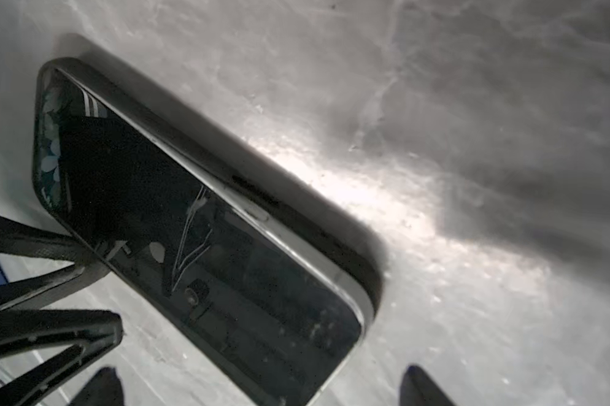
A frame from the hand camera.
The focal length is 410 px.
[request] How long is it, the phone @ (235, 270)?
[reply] around 15.2cm
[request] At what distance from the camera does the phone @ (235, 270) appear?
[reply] around 14.9cm
